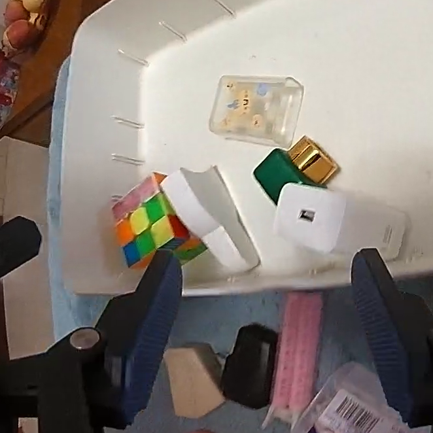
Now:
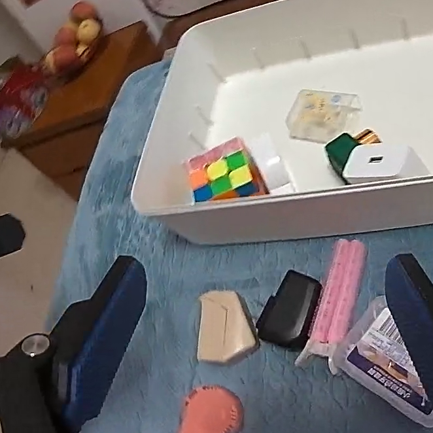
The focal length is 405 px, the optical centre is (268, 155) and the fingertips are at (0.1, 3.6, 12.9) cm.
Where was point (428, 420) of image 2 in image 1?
out of view
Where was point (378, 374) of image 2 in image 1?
out of view
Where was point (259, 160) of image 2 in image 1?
[178, 208]
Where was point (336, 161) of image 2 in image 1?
[268, 195]
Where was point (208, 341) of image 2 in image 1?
[180, 397]
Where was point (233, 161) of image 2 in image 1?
[152, 209]
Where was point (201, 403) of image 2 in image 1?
out of view
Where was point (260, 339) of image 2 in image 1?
[226, 397]
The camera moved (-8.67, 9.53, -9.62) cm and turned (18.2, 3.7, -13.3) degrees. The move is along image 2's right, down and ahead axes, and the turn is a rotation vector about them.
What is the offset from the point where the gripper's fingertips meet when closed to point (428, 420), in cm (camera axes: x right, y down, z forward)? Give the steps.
Same point in image 1: out of view, so can't triangulate
Depth by eye ≈ 19.4 cm
Right of the camera ≈ 9.8 cm
Down from the camera ≈ 16.2 cm
Offset = (right, down, depth) − fingertips = (9.8, 16.2, 19.4) − (0.1, 3.6, 12.9) = (9.7, 12.6, 6.5) cm
Would closing now pinch that exact spot? no
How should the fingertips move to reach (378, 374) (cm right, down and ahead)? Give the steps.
Same point in image 1: out of view, so can't triangulate
Depth by eye ≈ 22.4 cm
Right of the camera ≈ 7.0 cm
Down from the camera ≈ 13.9 cm
Offset = (right, down, depth) − fingertips = (7.0, 13.9, 22.4) − (0.1, 3.6, 12.9) = (6.9, 10.3, 9.5) cm
Would closing now pinch that exact spot? no
